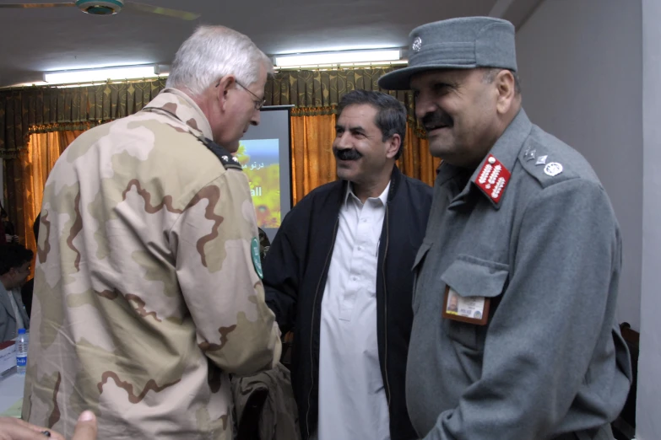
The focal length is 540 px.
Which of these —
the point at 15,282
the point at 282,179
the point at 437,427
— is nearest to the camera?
the point at 437,427

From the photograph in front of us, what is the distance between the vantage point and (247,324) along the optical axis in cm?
111

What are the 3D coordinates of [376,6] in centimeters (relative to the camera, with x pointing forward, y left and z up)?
(431, -37, 171)

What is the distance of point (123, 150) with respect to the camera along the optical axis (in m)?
1.07

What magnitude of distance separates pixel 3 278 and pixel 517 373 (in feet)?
12.2

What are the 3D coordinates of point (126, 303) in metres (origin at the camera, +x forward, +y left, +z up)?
(1.04, 0.40, -0.16)

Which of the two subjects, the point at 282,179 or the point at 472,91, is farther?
the point at 282,179

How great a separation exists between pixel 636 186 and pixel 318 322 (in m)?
1.53

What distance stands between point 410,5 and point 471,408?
13.2ft

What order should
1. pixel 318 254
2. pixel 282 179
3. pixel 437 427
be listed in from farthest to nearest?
pixel 282 179 → pixel 318 254 → pixel 437 427

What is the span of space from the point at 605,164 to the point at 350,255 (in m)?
1.57

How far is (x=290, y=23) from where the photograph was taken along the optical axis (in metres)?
4.69

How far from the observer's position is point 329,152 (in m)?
5.96

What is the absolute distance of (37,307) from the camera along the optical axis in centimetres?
112

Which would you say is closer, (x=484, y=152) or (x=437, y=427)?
(x=437, y=427)

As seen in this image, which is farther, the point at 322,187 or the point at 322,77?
the point at 322,77

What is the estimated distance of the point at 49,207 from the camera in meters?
1.12

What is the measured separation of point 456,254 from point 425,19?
412 cm

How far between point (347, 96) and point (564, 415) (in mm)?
1455

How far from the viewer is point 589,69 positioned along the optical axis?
2789 mm

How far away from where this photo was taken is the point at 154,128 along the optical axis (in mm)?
1095

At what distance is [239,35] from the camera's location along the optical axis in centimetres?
131

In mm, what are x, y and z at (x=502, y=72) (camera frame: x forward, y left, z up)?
(1009, -322, 276)
